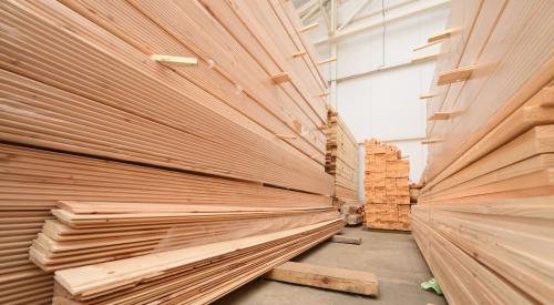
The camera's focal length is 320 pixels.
Between the lumber bundle at pixel column 152, row 229 and the wooden spacer stick at pixel column 455, row 75, the one that comes first in depth is the lumber bundle.
Side to side, the width of the wooden spacer stick at pixel column 455, row 75 is about 0.08 m.
